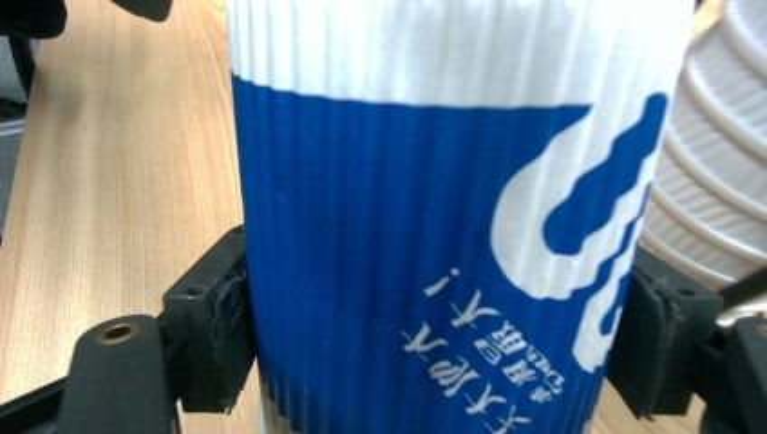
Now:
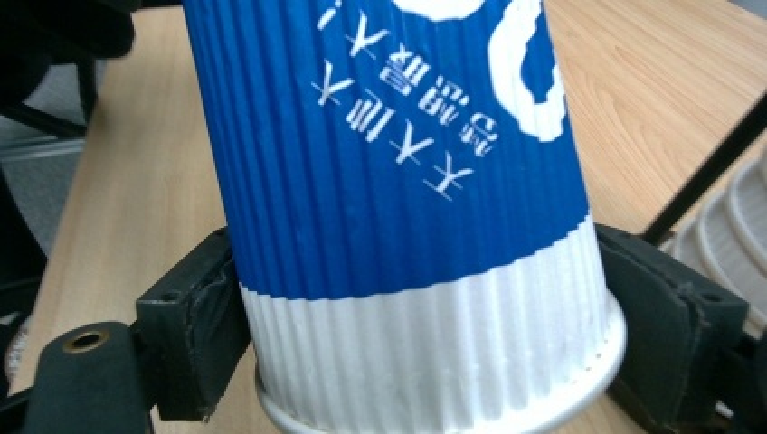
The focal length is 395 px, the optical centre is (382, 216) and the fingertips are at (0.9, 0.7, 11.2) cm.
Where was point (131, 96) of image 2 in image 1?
[70, 67]
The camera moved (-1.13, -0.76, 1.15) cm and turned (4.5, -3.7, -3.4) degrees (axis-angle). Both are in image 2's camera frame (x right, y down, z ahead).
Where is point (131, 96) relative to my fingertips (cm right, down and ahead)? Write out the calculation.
In image 1: (70, 67)
Lens distortion: small
Without the rotation = (70, 67) rotated by (-4.5, 3.7, 3.4) degrees = (125, 91)
Shift in x = 125 - 131 = -6 px, too small to triangulate
Estimated depth ≈ 27.5 cm
Right of the camera ≈ -17.7 cm
Down from the camera ≈ -8.5 cm
From the fingertips = (right, down, depth) - fingertips = (-17.7, -8.5, 27.5) - (0.9, 0.7, 11.2) = (-18.6, -9.2, 16.3) cm
Between the fingers? no
